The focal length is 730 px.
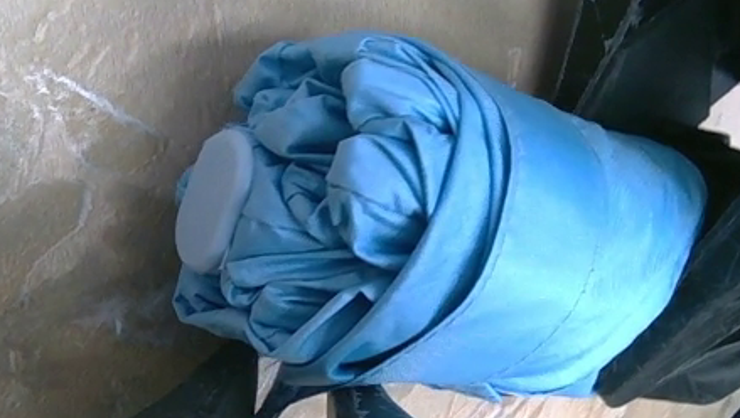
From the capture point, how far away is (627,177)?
129 millimetres

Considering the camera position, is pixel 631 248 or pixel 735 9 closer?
pixel 631 248

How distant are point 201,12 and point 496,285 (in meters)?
0.07

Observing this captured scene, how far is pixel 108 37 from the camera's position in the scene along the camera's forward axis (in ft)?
0.36

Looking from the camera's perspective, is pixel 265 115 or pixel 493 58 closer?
pixel 265 115

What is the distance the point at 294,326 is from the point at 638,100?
0.11m

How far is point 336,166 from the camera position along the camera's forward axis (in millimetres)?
101

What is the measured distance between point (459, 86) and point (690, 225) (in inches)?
2.48

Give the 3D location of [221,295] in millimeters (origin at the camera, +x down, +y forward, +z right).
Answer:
(14, 116, -24)

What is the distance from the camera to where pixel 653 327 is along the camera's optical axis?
15.2 centimetres

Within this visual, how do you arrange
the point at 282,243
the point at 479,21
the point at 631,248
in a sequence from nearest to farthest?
the point at 282,243, the point at 631,248, the point at 479,21

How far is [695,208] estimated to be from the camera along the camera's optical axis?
0.15m

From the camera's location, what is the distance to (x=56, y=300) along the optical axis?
11.8cm

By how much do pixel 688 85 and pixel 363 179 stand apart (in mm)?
117

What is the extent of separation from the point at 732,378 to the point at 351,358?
126mm

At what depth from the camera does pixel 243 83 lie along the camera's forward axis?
0.391 feet

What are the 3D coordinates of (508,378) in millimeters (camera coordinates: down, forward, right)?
(30, 127, 24)

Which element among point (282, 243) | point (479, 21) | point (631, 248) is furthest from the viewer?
point (479, 21)

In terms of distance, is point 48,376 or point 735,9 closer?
point 48,376

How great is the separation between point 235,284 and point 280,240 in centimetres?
1.0

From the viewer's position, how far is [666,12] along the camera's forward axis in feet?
0.53

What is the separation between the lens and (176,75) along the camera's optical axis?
12.1 centimetres

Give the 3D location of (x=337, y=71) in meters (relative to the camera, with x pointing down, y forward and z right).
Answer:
(-0.021, 0.110, -0.005)
